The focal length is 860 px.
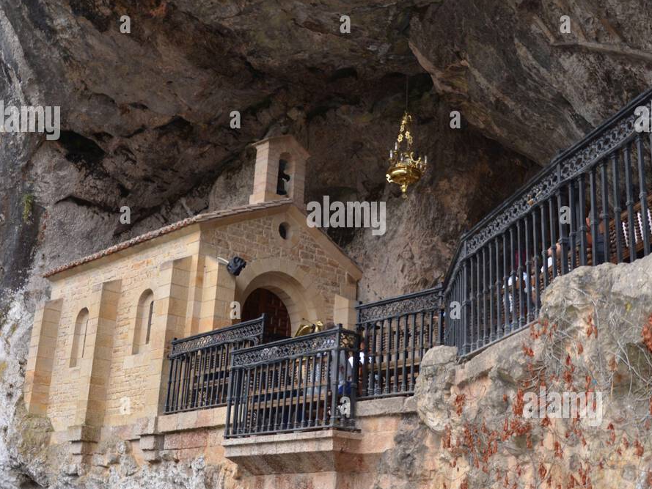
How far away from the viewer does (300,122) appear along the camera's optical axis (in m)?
19.7

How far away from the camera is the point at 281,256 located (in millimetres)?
15757

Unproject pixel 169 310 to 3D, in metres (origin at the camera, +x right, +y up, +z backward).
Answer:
(-2.58, -1.09, -14.15)

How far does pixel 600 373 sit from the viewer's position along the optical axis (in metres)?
5.68

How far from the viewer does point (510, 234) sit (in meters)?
7.95

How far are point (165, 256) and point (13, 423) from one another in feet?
15.7

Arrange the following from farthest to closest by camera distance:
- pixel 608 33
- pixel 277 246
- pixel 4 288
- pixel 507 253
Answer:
1. pixel 4 288
2. pixel 277 246
3. pixel 608 33
4. pixel 507 253

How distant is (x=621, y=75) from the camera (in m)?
11.8

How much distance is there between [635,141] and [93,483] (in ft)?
36.4

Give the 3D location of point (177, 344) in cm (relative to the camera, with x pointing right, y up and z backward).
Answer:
(-239, -161, -1380)

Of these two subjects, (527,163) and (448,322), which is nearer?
(448,322)

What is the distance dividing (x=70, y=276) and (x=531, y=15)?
10.5 metres

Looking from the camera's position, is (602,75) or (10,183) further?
(10,183)

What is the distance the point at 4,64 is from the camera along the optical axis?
19.2 metres

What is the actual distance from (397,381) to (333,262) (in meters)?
6.01

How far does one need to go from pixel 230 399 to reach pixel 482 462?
17.0 ft

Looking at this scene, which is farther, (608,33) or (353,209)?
(353,209)

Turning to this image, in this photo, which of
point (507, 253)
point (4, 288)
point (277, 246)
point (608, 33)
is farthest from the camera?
point (4, 288)

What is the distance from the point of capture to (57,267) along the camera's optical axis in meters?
17.8

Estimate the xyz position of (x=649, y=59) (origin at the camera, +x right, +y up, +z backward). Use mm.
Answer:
(4300, 2466, -11302)

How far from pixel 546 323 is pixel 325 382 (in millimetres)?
4587

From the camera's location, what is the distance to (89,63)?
715 inches

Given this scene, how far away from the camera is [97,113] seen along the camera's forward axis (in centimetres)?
1930
